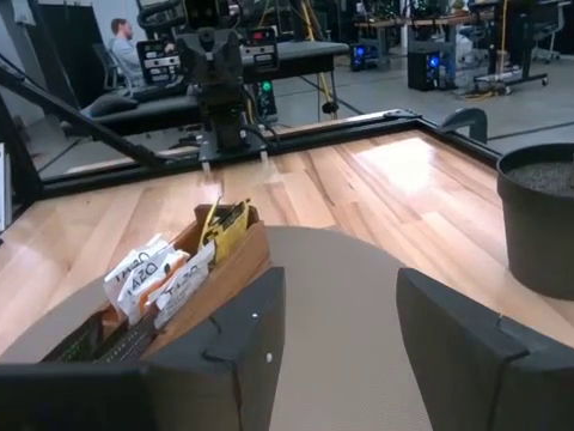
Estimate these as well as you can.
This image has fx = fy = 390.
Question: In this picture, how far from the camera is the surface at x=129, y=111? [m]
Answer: 1.031 metres

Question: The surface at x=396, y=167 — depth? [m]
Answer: 0.601 metres

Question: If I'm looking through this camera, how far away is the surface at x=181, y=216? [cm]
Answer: 55.5 centimetres

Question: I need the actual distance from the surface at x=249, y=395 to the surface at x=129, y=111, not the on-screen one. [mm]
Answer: 1088 millimetres

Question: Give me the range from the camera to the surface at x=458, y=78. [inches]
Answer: 189.0 inches

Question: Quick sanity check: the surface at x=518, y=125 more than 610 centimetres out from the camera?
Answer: No

